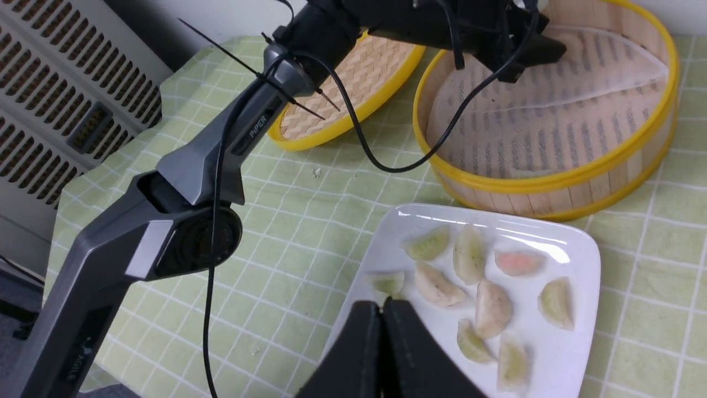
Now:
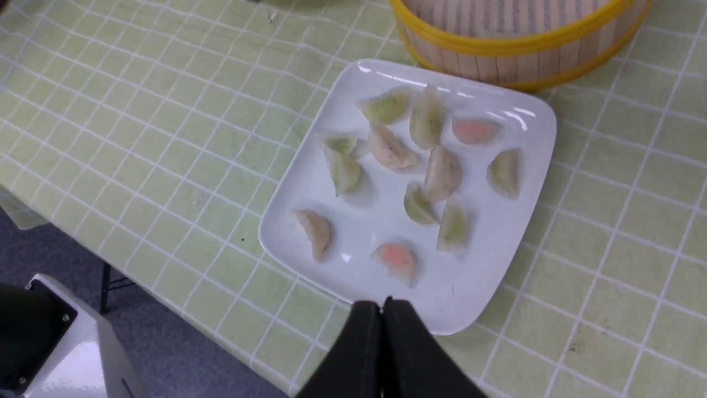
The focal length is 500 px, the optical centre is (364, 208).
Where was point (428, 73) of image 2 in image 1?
[465, 212]
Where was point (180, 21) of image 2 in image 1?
hidden
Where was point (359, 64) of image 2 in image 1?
[398, 209]
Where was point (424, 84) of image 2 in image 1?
[462, 222]
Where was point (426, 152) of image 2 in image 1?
[473, 288]
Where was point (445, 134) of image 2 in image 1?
[489, 267]
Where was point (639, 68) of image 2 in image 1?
[672, 188]
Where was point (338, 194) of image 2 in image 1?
hidden
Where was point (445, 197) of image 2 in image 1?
[498, 332]
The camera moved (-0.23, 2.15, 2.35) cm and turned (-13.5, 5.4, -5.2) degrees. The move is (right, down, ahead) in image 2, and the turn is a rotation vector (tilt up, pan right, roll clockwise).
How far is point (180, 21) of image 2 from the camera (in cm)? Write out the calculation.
Match in image 1: hidden, so can't triangulate
Depth by eye ≈ 67.8 cm
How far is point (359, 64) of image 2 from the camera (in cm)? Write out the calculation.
Match in image 1: (398, 209)
Lens distortion: small
Without the rotation = (398, 209) rotated by (13.5, -5.4, 5.2) degrees = (356, 90)
Disparity in y = 90 − 64 = 26 px
Pixels from centre = 90 − 208 = -118 px
Depth = (focal length × move down − pixels from centre × move ahead) ÷ disparity = (500 × 2.15 − (-118) × 2.35) ÷ 26 = (1075 − (-277.3)) ÷ 26 = 1352.3 ÷ 26 = 52.0 cm
